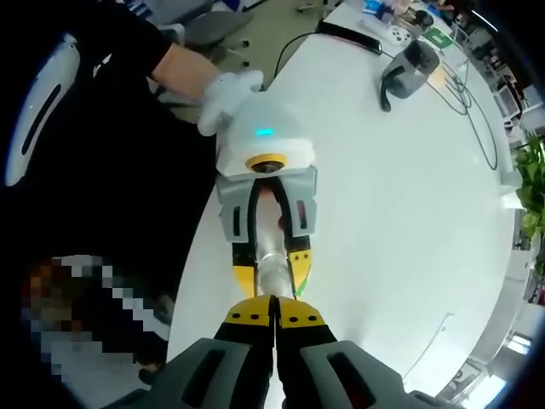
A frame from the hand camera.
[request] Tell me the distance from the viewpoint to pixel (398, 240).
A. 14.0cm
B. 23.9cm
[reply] B
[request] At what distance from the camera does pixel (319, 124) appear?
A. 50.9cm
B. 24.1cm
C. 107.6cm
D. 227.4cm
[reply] B
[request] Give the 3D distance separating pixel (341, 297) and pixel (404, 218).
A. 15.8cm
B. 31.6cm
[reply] A
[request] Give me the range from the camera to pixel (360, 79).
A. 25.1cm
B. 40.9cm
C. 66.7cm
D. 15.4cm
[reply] A
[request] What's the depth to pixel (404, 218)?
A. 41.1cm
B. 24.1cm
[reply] B
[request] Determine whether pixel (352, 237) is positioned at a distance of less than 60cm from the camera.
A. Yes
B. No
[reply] A
